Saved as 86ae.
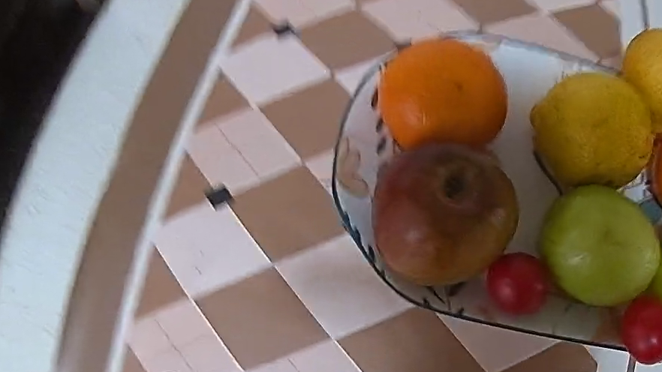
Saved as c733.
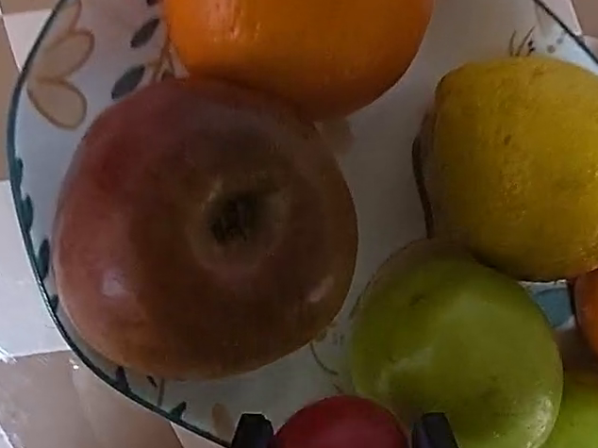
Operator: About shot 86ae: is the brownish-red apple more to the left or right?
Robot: Right.
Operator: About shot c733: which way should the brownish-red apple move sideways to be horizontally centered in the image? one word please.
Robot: Right.
